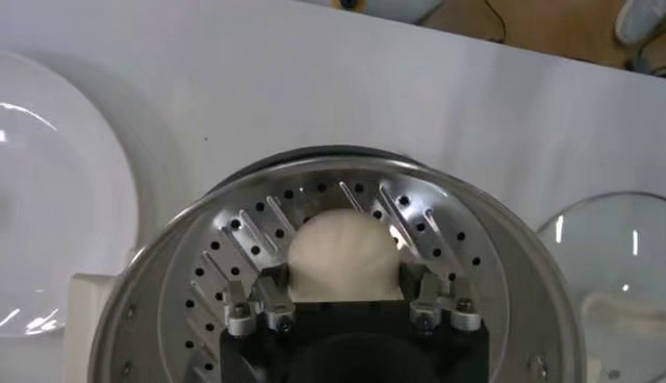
<question>Need depth of the spot at 416,27 from the camera. Roughly is fine. Spell it out.</question>
<answer>Thirty-seven centimetres.</answer>
<question>How much extra depth does the perforated tray at 458,260 have over the spot at 443,316? Roughly is fine. Spell it out.</question>
<answer>Twelve centimetres.</answer>
<question>More than 200 centimetres between the camera and the spot at 582,33?</question>
<answer>No.</answer>
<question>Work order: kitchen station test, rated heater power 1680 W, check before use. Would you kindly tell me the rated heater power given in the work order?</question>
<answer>The rated heater power is 1680 W.</answer>
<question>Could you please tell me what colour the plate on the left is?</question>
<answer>White</answer>
<question>How far into the scene is the baozi at 343,250, counting from the camera? Roughly is fine. Spell it out.</question>
<answer>Twenty-three centimetres.</answer>
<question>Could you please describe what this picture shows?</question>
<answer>A black gripper holds a pale, rounded bun over a metal steamer pot with a perforated tray, with a white plate on the left and a clear lid on the right of a white table.</answer>
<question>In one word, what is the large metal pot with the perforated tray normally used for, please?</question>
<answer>Steaming</answer>
